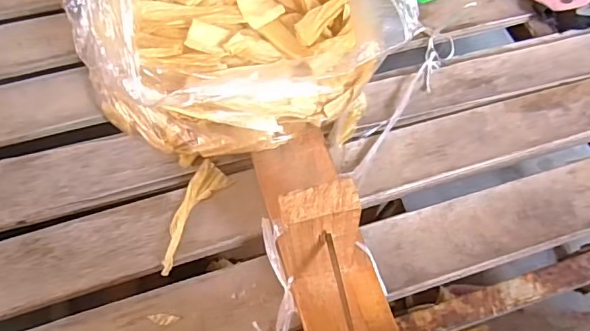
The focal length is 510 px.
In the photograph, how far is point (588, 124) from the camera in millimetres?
451

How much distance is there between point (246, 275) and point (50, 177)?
18.2cm

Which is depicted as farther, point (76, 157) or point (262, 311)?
point (76, 157)

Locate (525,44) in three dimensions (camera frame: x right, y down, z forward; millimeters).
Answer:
(229, -121, 510)

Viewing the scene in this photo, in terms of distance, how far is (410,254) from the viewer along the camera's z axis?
39.2 centimetres

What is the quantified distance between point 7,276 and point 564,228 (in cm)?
42.8

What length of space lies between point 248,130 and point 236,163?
1.91 inches

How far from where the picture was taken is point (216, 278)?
0.38 m

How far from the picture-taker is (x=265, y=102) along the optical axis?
1.203 ft

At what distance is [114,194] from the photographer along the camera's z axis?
409mm

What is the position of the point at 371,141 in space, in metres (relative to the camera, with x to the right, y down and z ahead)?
(0.065, -0.020, 0.435)

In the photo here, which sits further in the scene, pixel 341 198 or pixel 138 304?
pixel 138 304

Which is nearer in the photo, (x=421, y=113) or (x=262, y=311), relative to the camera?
(x=262, y=311)

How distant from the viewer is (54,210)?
40.5 cm

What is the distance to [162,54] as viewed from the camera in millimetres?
356

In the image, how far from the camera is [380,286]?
35.2 centimetres

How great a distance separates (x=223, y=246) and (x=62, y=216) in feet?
0.43

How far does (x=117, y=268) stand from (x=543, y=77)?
1.353 feet

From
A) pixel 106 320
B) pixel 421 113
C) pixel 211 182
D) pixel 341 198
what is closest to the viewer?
pixel 341 198

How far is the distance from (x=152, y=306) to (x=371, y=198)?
0.19 metres

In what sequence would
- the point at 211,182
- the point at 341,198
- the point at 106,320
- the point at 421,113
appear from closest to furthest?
the point at 341,198 < the point at 106,320 < the point at 211,182 < the point at 421,113

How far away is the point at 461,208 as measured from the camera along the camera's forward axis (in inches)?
16.17

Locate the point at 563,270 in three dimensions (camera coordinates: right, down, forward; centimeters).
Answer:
(20.6, 8.1, 39.4)
